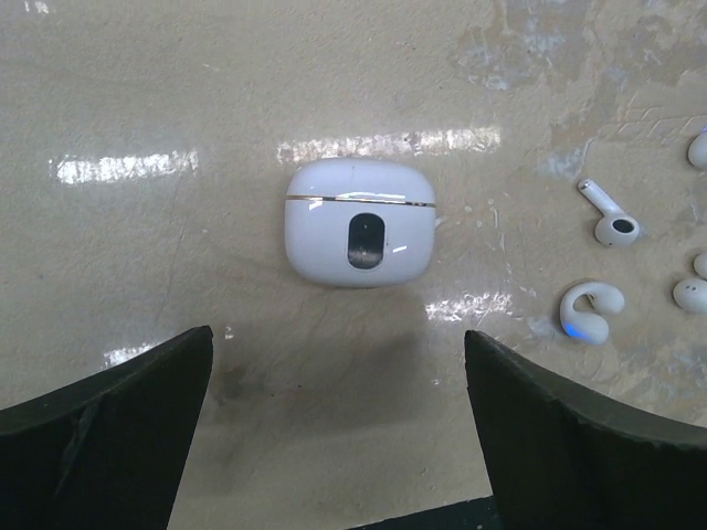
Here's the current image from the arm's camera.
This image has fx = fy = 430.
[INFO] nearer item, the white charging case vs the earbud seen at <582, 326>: the white charging case
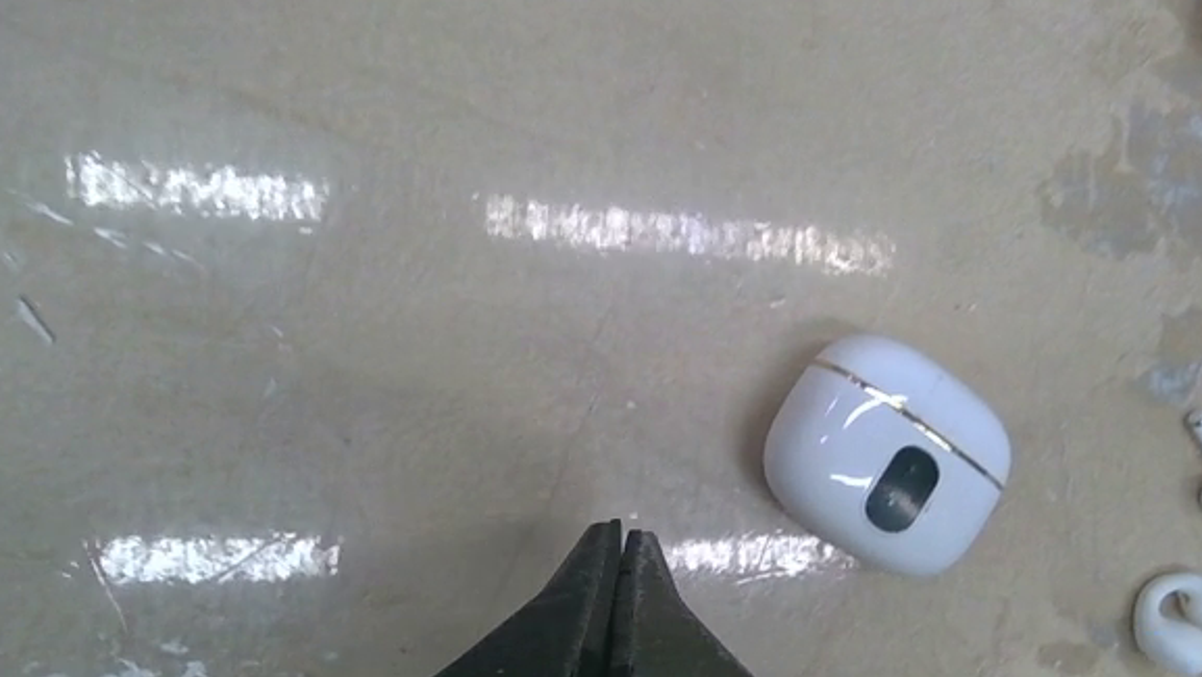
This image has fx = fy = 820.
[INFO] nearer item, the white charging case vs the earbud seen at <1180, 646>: the white charging case
